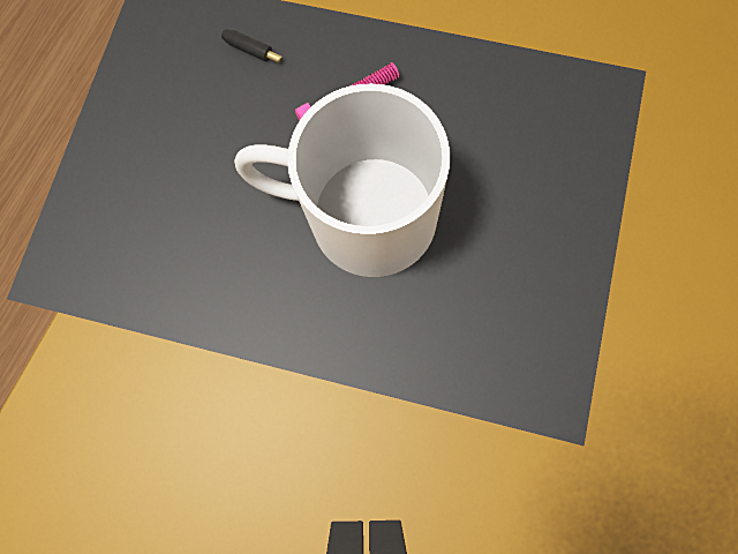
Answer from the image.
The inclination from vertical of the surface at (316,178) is 0 degrees.
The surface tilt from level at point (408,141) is 90 degrees.
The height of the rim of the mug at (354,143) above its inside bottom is 9.0 cm.
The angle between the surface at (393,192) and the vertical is 90 degrees.
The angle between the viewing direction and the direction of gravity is 14 degrees.
